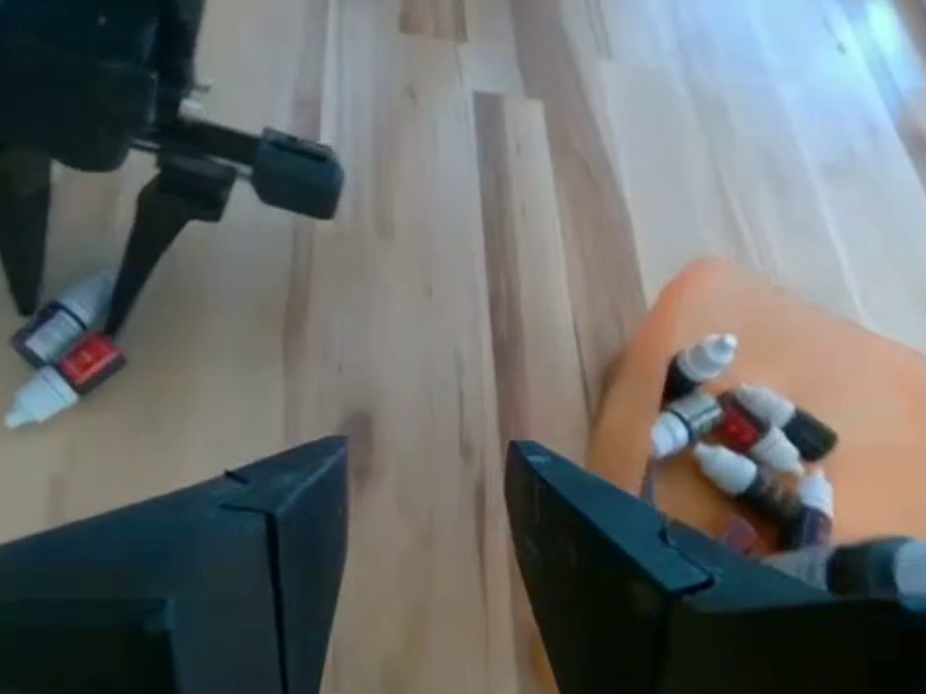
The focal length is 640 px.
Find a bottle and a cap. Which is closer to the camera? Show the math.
Bottle: pixel (59, 384), depth: about 24.1 cm
Cap: pixel (706, 360), depth: about 27.0 cm
Comparison: 24.1 < 27.0
Answer: bottle
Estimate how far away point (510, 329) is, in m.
0.305
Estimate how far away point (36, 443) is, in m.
0.242
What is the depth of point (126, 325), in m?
0.268
